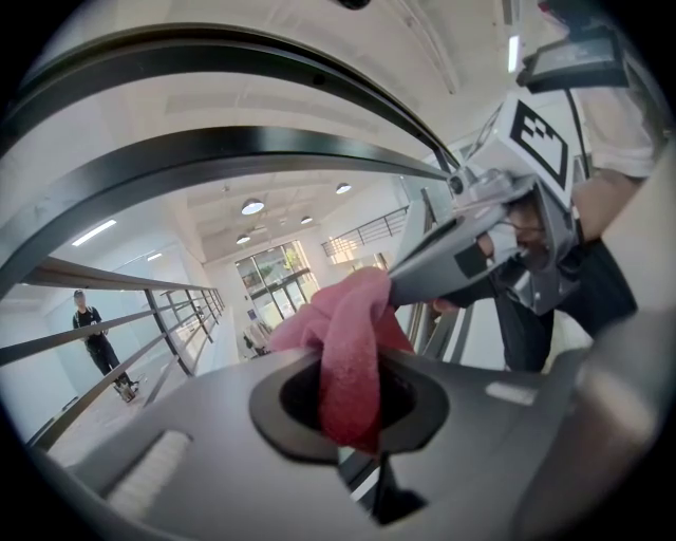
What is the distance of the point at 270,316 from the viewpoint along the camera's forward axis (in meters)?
6.57

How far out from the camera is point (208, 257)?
521.4 centimetres

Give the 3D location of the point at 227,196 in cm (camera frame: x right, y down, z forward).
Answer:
(-312.7, -190.3, 367.3)

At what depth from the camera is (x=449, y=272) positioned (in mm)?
90

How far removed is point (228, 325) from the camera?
9.662ft

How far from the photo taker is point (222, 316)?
3.58 meters

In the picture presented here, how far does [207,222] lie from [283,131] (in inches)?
237.62

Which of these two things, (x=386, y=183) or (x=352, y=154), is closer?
(x=352, y=154)

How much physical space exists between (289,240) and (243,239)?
226.9cm

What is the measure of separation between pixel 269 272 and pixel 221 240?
96.49 inches

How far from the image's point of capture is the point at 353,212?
6.36 m

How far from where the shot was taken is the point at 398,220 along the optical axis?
208.77 inches

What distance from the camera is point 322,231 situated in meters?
7.62

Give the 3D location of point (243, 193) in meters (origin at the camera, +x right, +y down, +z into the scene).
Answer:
(-2.767, -2.020, 3.917)

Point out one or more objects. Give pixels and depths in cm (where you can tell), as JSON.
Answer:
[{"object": "cloth", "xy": [349, 354]}, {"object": "rail", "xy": [211, 159], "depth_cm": 7.4}]

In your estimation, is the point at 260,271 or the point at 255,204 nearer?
the point at 255,204

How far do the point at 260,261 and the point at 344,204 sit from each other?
442.9 cm
